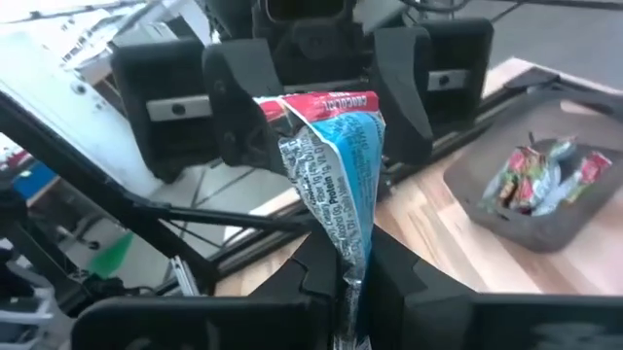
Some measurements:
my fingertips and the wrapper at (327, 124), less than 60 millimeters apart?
Yes.
